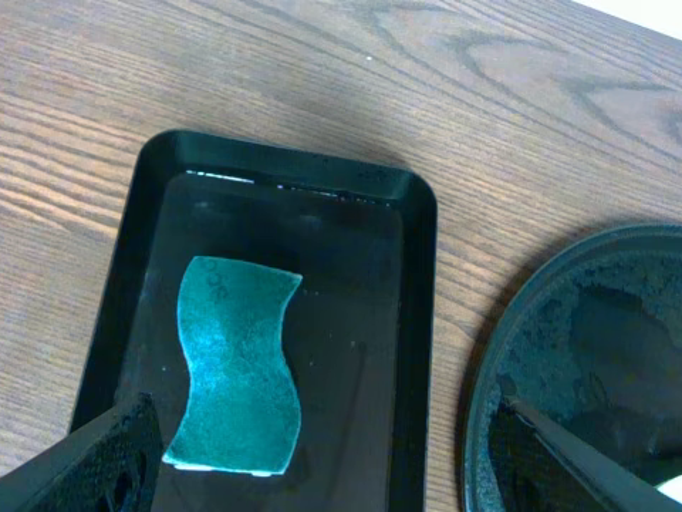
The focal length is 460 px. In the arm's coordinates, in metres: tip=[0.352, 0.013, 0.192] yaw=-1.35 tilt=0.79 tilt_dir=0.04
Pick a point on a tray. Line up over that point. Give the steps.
Tray: pixel (317, 215)
Spot straight below the gripper: (268, 413)
Gap right in the picture: about 0.029 m
Gap up in the picture: about 0.131 m
Picture right, in the arm's axes = (cos(yaw), sin(yaw)) = (cos(-1.35), sin(-1.35)) = (0.219, -0.976)
Picture up, in the arm's axes = (-sin(yaw), cos(yaw)) = (0.976, 0.219)
Move = gap right * picture right + gap up * picture up = 0.029 * (0.219, -0.976) + 0.131 * (0.976, 0.219) = (0.134, 0.000) m
New position = tip + move = (0.352, 0.013) + (0.134, 0.000) = (0.486, 0.013) m
Length of the move = sqrt(0.134^2 + 0.000^2) = 0.134 m
Lined up before the move (within 0.02 m)? 0.134 >= 0.02, so no
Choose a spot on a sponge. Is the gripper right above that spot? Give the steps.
Sponge: pixel (235, 438)
Spot straight below the gripper: (268, 413)
Gap right in the picture: about -0.017 m
Gap up in the picture: about -0.014 m
Picture right, in the arm's axes = (cos(yaw), sin(yaw)) = (cos(-1.35), sin(-1.35)) = (0.219, -0.976)
Picture up, in the arm's axes = (-sin(yaw), cos(yaw)) = (0.976, 0.219)
Move = gap right * picture right + gap up * picture up = -0.017 * (0.219, -0.976) + (-0.014) * (0.976, 0.219) = (-0.017, 0.014) m
New position = tip + move = (0.352, 0.013) + (-0.017, 0.014) = (0.335, 0.027) m
Length of the move = sqrt((-0.017)^2 + 0.014^2) = 0.022 m
Lined up (within 0.02 m)? 0.022 >= 0.02, so no
